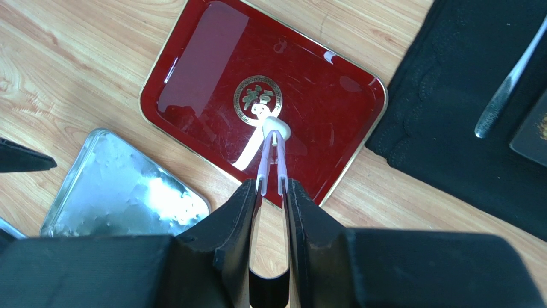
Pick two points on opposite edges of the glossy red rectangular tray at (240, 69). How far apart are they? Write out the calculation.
Actual size ≈ 23.9 cm
Opposite edges: (163, 47), (355, 155)
Size in pixels = sqrt((355 - 163)^2 + (155 - 47)^2) = 220 px
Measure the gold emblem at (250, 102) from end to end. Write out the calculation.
Actual size ≈ 5.5 cm
Opposite edges: (235, 110), (279, 88)
Size in pixels = sqrt((279 - 235)^2 + (110 - 88)^2) = 49 px
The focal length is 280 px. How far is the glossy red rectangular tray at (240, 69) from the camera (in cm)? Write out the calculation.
Depth = focal length * actual size / size in pixels = 280 * 23.9 / 220 = 30.4 cm
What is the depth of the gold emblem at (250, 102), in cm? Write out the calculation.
Depth = focal length * actual size / size in pixels = 280 * 5.5 / 49 = 31.4 cm
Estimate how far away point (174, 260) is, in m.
0.04
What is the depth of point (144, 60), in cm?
33.1
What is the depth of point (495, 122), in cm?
26.2
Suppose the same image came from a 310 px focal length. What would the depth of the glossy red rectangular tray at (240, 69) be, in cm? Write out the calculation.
Depth = focal length * actual size / size in pixels = 310 * 23.9 / 220 = 33.7 cm
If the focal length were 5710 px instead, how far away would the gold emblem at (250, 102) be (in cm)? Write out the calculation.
Depth = focal length * actual size / size in pixels = 5710 * 5.5 / 49 = 640.9 cm
